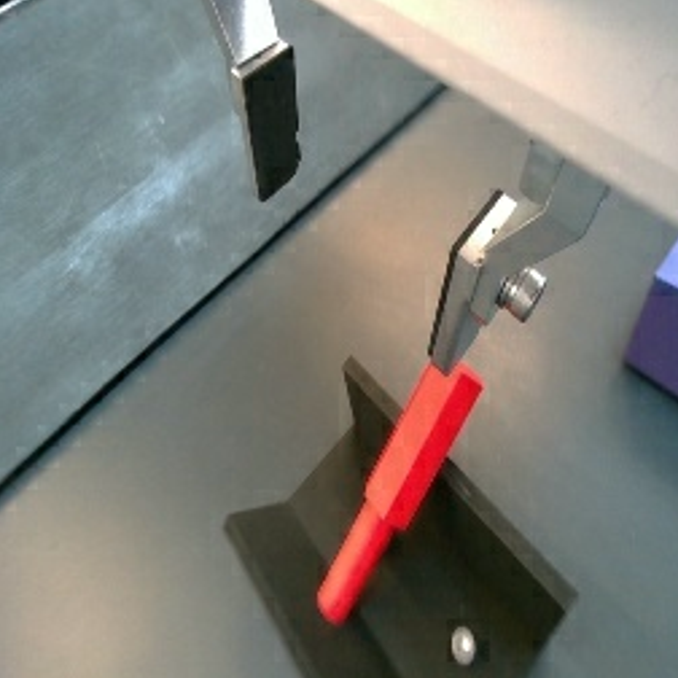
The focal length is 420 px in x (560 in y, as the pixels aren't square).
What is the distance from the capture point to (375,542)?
174 mm

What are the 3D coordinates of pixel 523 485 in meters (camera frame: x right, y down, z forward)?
(0.095, 0.057, 0.216)

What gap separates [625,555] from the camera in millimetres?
192

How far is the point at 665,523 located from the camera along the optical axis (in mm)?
196

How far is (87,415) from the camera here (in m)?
0.292

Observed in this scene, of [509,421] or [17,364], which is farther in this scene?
[17,364]

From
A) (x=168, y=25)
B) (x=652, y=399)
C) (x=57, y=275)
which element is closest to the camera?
(x=652, y=399)

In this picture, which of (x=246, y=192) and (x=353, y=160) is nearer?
(x=246, y=192)

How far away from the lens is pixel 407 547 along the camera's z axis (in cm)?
20.4

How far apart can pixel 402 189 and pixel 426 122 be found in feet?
0.247

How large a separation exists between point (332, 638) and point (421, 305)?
0.168 m

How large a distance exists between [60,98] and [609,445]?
0.391m

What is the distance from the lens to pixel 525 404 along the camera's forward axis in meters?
0.237

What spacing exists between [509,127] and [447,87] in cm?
8.0

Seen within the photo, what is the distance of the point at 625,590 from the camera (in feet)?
0.610

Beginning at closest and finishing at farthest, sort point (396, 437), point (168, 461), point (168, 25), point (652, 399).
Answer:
point (396, 437) < point (652, 399) < point (168, 461) < point (168, 25)

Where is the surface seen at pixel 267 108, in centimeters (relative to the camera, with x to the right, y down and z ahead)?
(-2.6, -6.3, 15.3)

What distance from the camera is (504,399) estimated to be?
24.1cm

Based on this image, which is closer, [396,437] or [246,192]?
[396,437]

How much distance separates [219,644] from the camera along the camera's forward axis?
20.5cm

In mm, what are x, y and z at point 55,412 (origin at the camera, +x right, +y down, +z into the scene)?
(-194, 38, 281)

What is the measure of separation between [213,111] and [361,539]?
276 millimetres

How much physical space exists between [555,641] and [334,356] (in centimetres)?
16.3
